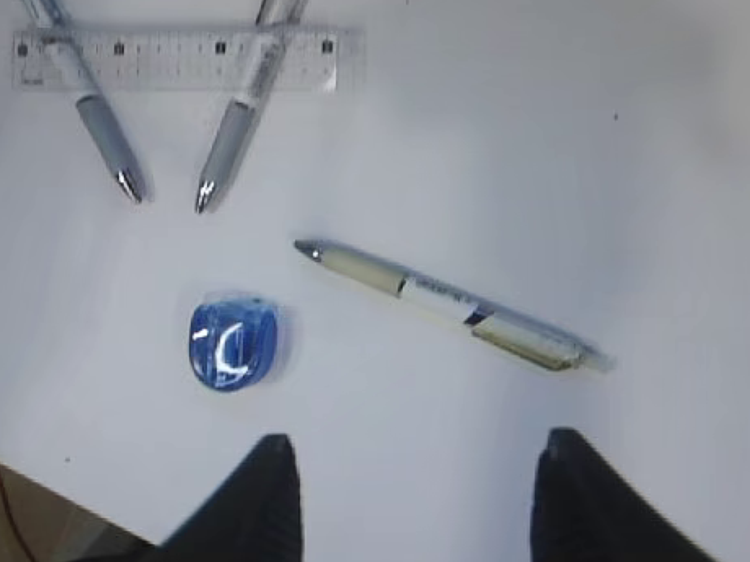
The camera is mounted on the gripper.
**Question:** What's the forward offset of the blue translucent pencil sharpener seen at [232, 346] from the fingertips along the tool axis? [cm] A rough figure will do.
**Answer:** Roughly 22cm.

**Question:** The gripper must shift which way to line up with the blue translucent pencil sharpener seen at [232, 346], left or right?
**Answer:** Left.

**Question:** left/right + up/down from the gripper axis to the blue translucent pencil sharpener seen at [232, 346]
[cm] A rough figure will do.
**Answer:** Left 8cm; down 10cm.

